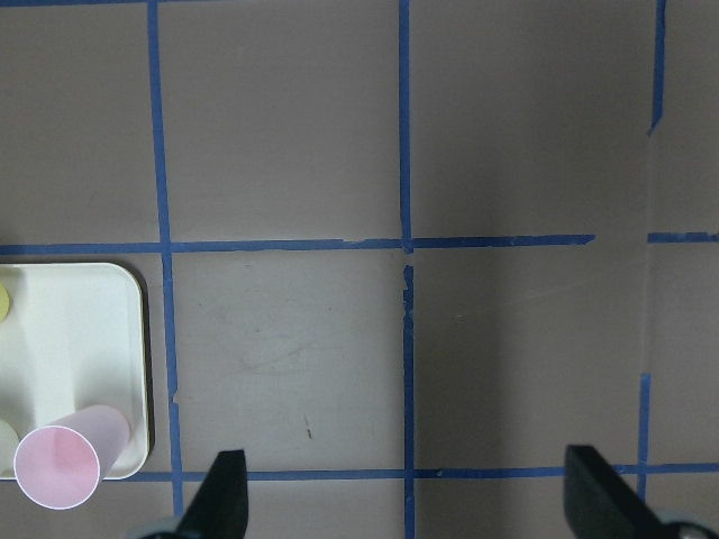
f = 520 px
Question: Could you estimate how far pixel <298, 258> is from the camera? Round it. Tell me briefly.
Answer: 52 cm from the camera.

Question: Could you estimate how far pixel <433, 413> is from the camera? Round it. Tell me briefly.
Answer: 53 cm from the camera.

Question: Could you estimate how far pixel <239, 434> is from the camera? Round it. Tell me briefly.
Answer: 54 cm from the camera.

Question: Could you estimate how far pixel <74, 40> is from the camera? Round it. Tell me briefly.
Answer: 50 cm from the camera.

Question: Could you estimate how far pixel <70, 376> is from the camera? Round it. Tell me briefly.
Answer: 53 cm from the camera.

